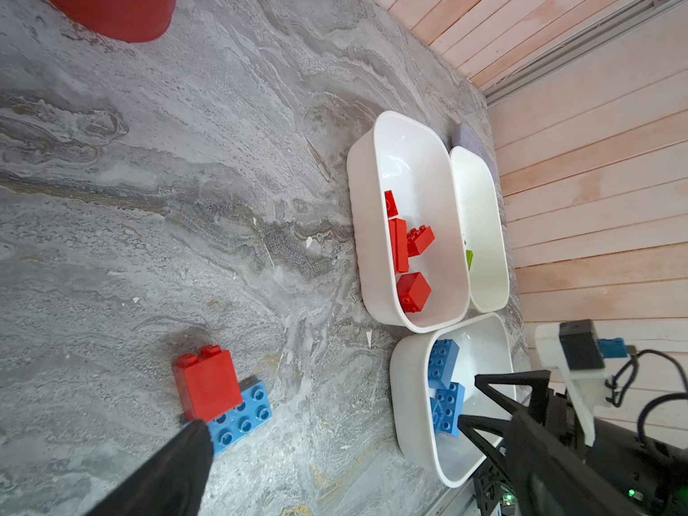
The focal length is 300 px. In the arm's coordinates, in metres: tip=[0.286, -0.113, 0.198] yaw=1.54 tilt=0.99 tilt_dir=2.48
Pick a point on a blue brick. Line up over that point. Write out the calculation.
Blue brick: pixel (445, 348)
Going straight down, the gripper lands at: (199, 391)
Offset right in the picture ≈ 0.325 m
Offset up in the picture ≈ 0.029 m
Picture right, in the arm's axes = (cos(yaw), sin(yaw)) = (cos(1.54), sin(1.54)) = (0.031, 1.000)
Picture up, in the arm's axes = (-sin(yaw), cos(yaw)) = (-1.000, 0.031)
Move = offset right · picture right + offset up · picture up = 0.325 · (0.031, 1.000) + 0.029 · (-1.000, 0.031) = (-0.019, 0.326) m
Goal = tip + move = (0.286, -0.113) + (-0.019, 0.326) = (0.267, 0.213) m
Distance to move = √((-0.019)² + 0.326²) = 0.327 m
Lined up to begin with (within 0.02 m)? 0.327 ≥ 0.02, so no
